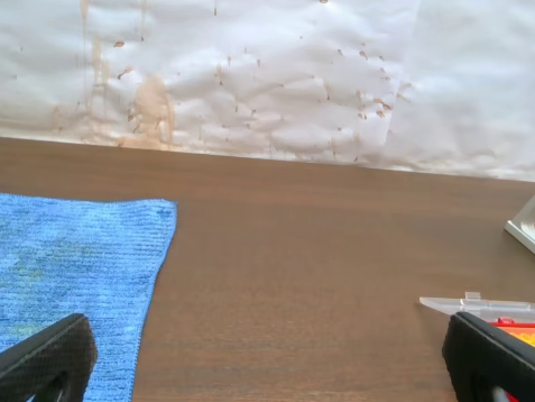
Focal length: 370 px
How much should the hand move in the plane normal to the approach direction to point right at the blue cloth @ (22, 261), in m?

0.237 to the left; 0.128 down

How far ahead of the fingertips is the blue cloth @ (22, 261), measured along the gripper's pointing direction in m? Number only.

0.194

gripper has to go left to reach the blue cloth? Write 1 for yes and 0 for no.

1

